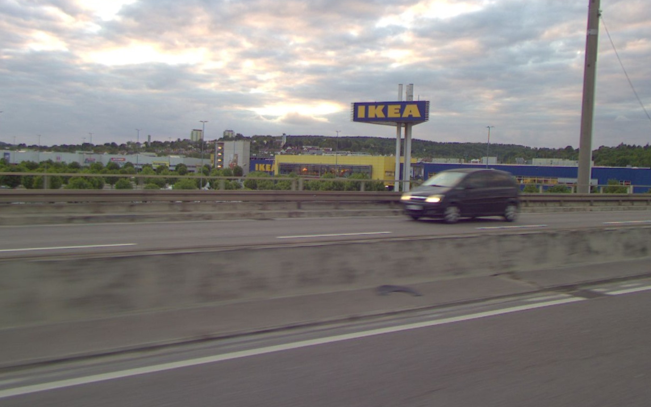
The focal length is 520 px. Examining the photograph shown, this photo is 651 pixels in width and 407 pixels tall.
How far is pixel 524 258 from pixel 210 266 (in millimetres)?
5007

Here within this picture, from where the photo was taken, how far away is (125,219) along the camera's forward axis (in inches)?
528

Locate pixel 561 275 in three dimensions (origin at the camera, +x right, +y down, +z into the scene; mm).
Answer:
(3506, 1028, 7989)

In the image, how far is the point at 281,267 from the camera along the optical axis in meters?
5.97

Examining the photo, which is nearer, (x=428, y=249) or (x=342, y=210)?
(x=428, y=249)

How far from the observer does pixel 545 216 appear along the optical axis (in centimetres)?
1914

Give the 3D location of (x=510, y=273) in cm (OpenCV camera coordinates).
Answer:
(264, 96, 763)

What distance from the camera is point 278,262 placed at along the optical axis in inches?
236

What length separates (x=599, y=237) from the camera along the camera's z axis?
935 centimetres

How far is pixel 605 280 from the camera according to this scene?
26.4 feet

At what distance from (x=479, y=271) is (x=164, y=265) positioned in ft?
14.9

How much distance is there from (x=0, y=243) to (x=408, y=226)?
9369mm

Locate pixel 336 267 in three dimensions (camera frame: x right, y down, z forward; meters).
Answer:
(0.14, 0.74, 6.40)

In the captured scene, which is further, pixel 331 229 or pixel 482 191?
pixel 482 191

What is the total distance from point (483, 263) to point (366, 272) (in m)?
2.13

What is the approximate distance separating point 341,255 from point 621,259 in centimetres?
596

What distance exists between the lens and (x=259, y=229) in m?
12.5

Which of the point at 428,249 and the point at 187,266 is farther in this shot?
the point at 428,249

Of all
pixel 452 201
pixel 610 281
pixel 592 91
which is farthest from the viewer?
pixel 592 91

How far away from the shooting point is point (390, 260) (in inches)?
269

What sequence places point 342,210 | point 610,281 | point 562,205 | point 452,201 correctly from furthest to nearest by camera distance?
point 562,205
point 342,210
point 452,201
point 610,281

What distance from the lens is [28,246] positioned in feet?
28.7

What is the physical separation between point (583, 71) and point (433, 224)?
25.2m
